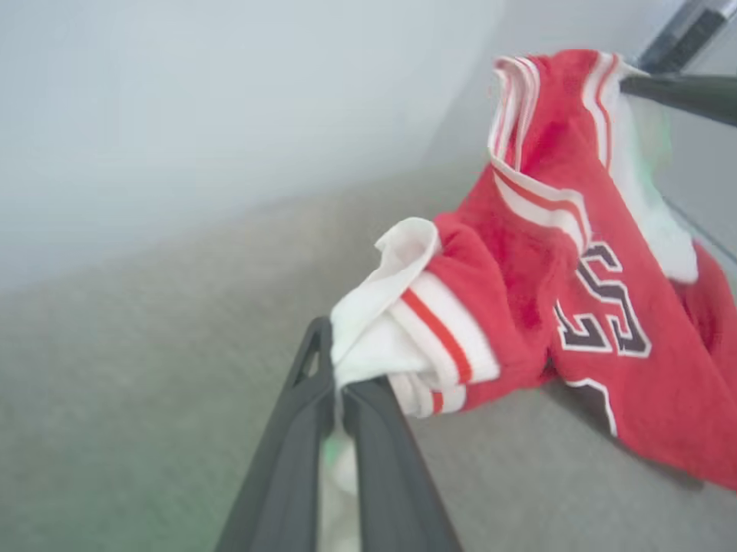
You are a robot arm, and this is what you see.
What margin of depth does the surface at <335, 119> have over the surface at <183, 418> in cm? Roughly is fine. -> roughly 18 cm
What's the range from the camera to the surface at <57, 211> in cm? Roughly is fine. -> roughly 22 cm
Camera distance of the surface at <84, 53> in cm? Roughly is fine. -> roughly 17 cm
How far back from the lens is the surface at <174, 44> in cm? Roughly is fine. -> roughly 20 cm
